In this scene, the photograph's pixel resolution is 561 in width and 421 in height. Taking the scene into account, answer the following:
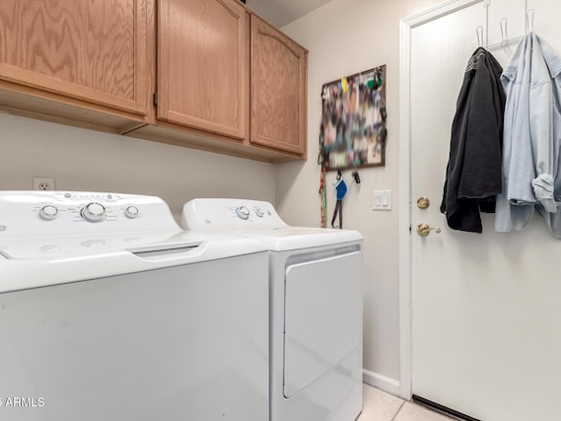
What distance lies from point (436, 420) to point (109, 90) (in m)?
2.15

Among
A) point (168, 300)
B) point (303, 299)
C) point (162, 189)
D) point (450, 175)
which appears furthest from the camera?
point (162, 189)

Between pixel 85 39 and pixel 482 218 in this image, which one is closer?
pixel 85 39

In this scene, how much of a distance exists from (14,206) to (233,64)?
3.85 feet

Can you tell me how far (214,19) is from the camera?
4.91 ft

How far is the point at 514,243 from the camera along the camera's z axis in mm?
1312

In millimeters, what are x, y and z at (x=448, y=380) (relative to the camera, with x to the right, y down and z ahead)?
(889, 896, 1492)

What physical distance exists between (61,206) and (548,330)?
2029 millimetres

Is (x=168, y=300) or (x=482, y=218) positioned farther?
(x=482, y=218)

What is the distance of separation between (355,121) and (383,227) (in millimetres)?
692

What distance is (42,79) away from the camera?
1.01 meters

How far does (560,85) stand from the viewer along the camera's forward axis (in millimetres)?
1167

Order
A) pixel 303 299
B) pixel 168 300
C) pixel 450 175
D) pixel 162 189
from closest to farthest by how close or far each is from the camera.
pixel 168 300 < pixel 303 299 < pixel 450 175 < pixel 162 189

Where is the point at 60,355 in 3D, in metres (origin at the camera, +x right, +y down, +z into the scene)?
(-0.42, 0.28, 0.57)

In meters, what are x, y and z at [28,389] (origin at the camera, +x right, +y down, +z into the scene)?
(-0.45, 0.32, 0.54)

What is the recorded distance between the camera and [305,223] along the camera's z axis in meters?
2.10

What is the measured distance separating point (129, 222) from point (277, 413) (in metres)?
0.88

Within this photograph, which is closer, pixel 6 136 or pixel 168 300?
pixel 168 300

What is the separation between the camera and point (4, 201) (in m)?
0.95

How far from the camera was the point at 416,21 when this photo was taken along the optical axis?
1569 millimetres

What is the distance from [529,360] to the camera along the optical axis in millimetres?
1277

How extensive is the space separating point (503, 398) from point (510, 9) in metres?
1.84

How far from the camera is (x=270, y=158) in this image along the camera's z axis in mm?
2170
